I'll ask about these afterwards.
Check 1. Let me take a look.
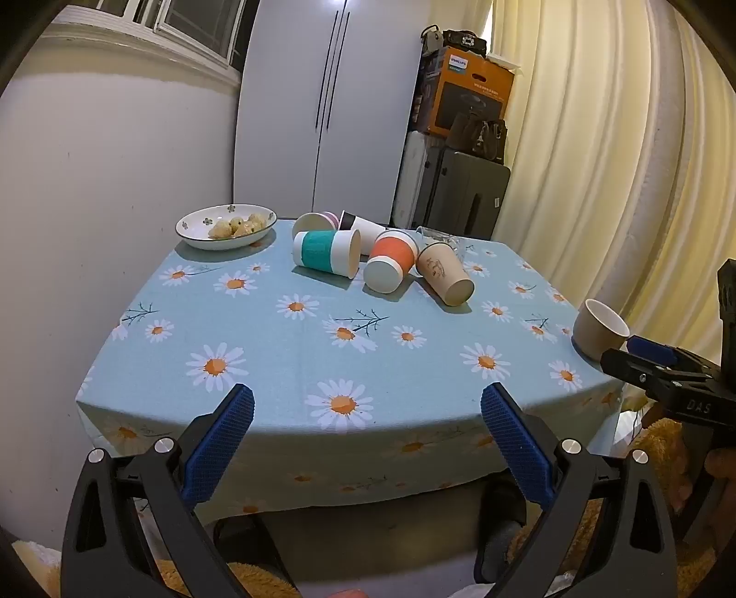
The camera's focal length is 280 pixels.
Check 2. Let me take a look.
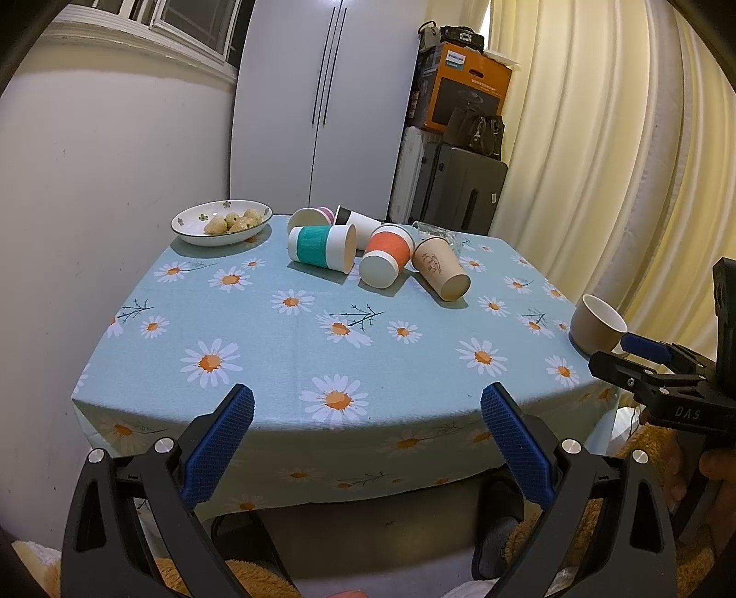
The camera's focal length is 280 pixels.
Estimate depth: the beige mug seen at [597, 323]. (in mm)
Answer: 325
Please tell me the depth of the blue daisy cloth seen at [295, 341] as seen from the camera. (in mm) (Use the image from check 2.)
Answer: 299
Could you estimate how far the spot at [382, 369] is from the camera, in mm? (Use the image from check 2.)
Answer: 287
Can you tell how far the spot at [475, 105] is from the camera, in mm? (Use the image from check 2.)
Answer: 1151
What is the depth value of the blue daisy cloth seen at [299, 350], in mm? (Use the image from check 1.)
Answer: 296
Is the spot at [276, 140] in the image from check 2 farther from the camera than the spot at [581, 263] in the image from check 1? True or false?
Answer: True.
